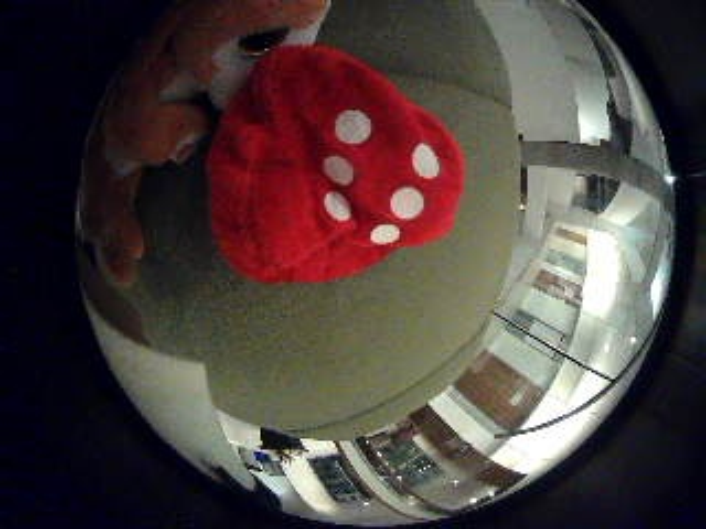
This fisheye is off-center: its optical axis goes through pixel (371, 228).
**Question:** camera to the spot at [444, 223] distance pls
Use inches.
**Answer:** 2.6

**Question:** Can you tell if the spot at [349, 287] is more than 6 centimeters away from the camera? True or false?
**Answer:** true

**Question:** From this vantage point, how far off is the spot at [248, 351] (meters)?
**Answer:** 0.103

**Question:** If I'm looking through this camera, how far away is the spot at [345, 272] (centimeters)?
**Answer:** 8.5

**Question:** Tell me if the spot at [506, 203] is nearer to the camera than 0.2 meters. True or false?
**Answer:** false

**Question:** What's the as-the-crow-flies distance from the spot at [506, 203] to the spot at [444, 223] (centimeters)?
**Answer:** 28.4

